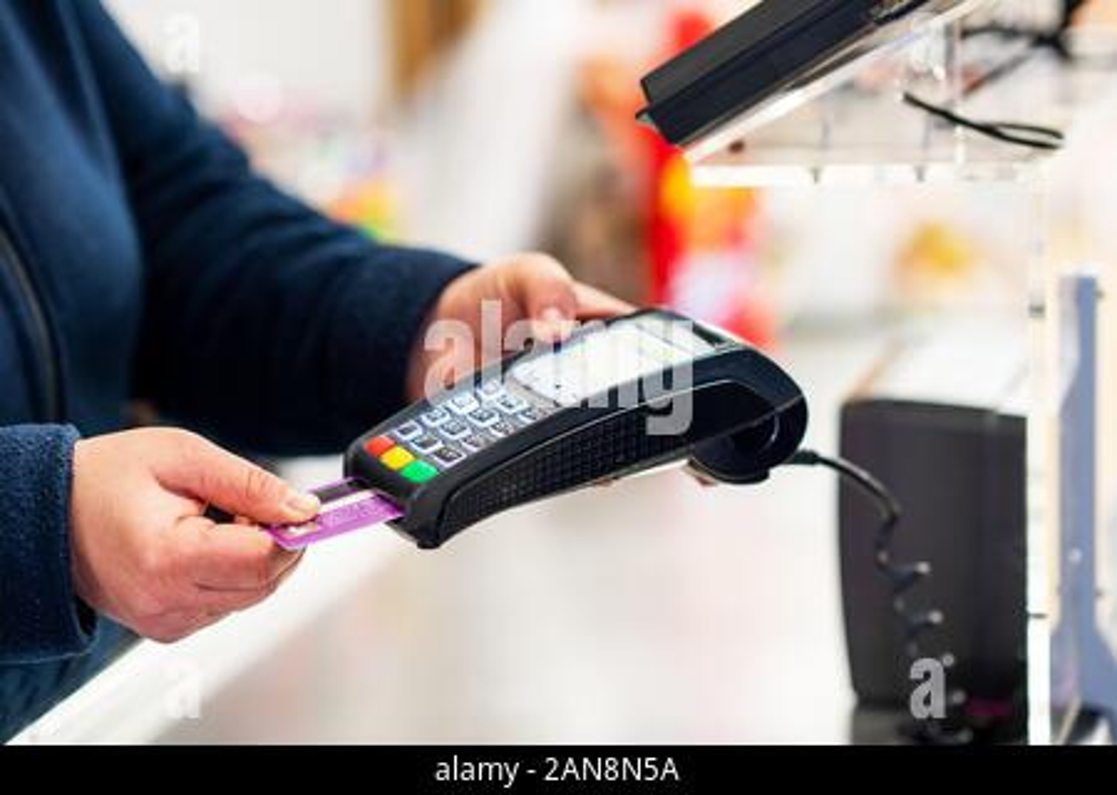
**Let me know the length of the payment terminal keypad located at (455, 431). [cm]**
7.1 centimetres

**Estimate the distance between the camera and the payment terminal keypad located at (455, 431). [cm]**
119.2 centimetres

